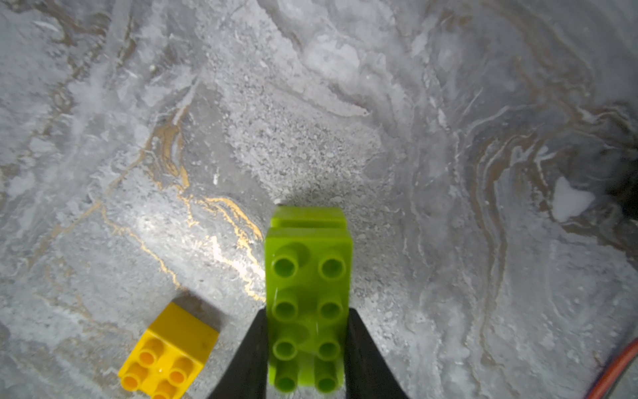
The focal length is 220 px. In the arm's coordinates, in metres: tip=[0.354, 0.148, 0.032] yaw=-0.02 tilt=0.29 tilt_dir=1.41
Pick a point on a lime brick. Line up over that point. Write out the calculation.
Lime brick: pixel (307, 300)
Where the gripper would land: (310, 322)
Offset right in the picture ≈ -0.002 m
Offset up in the picture ≈ 0.016 m
Picture right, in the arm's axes = (cos(yaw), sin(yaw)) = (cos(-0.02), sin(-0.02)) = (1.000, -0.020)
Picture up, in the arm's axes = (-sin(yaw), cos(yaw)) = (0.020, 1.000)
Move = offset right × picture right + offset up × picture up = -0.002 × (1.000, -0.020) + 0.016 × (0.020, 1.000) = (-0.002, 0.016) m
Goal = tip + move = (0.354, 0.148) + (-0.002, 0.016) = (0.352, 0.164) m
Length of the move = √((-0.002)² + 0.016²) = 0.016 m
Lined up already (within 0.02 m)? 0.016 < 0.02, so yes
